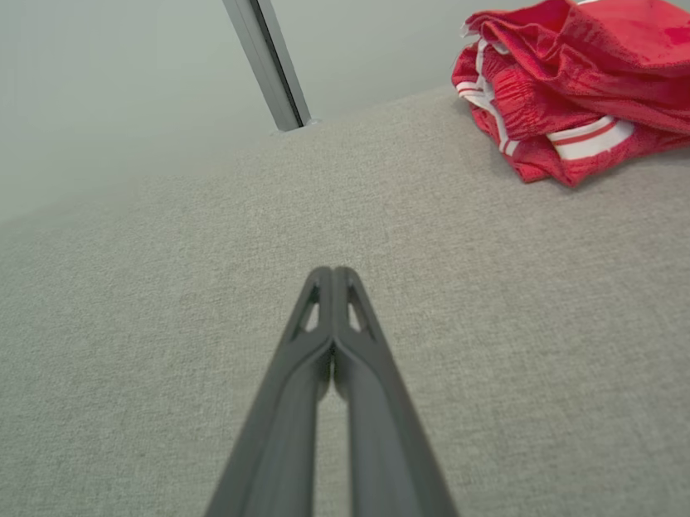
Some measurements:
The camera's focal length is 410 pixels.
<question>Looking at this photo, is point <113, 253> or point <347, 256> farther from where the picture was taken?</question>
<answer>point <113, 253></answer>
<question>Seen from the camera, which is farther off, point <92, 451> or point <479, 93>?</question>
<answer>point <479, 93></answer>
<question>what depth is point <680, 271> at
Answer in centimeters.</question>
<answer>approx. 18.3 cm</answer>
